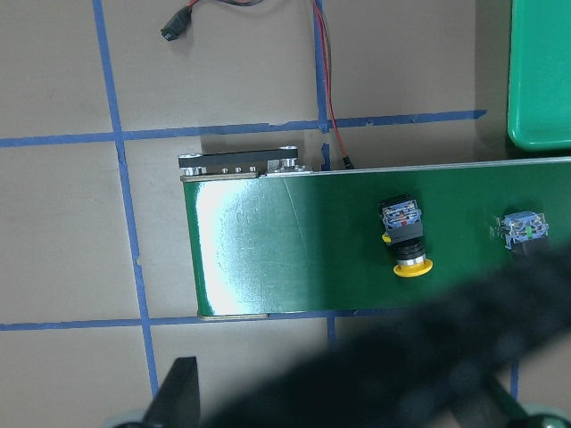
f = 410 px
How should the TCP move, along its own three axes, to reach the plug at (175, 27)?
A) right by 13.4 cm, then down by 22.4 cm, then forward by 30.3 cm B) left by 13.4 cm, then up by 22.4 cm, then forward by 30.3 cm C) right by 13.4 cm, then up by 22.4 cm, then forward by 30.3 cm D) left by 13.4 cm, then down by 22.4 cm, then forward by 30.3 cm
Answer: B
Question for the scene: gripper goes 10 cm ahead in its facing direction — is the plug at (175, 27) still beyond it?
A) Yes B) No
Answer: A
